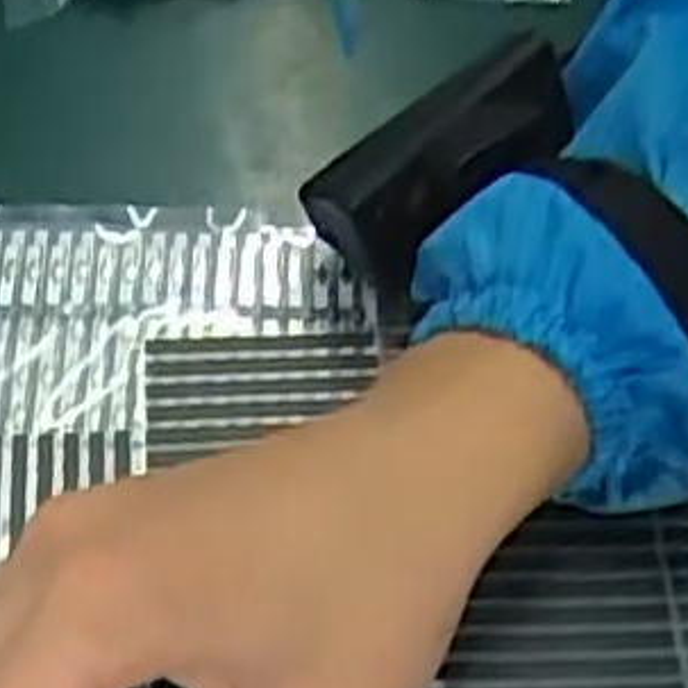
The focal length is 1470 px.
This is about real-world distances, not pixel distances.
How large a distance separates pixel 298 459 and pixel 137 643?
6.0cm

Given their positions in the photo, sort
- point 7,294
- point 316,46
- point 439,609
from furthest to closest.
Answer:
point 316,46 → point 7,294 → point 439,609

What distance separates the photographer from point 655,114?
35.7 cm

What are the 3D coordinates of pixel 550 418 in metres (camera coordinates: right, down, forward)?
(0.044, 0.016, 0.322)

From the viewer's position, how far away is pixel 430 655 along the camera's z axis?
0.995 ft

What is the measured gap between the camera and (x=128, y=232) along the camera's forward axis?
1.335 feet

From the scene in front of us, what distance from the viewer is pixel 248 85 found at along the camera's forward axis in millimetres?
431

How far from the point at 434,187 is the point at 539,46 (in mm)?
54

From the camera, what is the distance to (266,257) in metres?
0.400

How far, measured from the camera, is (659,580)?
0.362 meters

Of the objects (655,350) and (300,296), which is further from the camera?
(300,296)

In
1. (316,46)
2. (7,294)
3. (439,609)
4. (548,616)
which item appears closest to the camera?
(439,609)

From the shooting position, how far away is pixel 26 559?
0.299 metres

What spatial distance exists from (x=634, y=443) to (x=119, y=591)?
0.414 feet

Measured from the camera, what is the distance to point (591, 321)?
12.77 inches

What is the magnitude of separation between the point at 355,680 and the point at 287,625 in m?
0.019

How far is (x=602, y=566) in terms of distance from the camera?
0.363m

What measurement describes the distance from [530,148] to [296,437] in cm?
9.6

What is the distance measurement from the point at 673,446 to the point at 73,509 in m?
0.133

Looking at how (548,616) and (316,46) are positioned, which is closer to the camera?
(548,616)

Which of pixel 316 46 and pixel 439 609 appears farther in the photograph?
pixel 316 46

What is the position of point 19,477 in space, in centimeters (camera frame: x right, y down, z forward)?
(-8.2, 3.4, 36.4)

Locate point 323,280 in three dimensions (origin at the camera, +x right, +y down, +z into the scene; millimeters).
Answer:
(-6, -17, 399)
